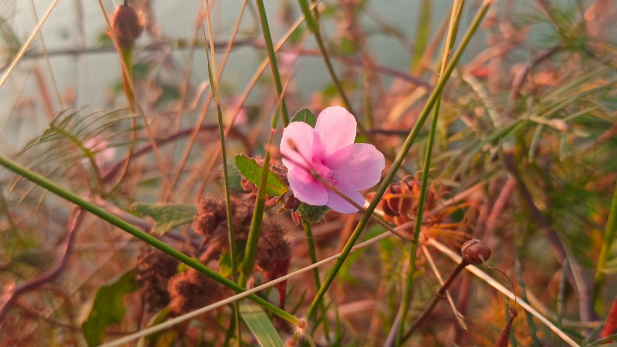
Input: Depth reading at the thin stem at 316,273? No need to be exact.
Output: 6 inches
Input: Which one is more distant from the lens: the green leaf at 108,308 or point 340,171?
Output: the green leaf at 108,308
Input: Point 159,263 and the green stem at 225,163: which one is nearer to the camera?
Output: the green stem at 225,163
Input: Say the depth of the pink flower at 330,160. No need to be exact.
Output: 5 inches
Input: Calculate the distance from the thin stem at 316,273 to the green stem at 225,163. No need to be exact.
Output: 2 inches
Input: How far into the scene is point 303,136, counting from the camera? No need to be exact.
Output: 4 inches
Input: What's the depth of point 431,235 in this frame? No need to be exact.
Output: 7 inches
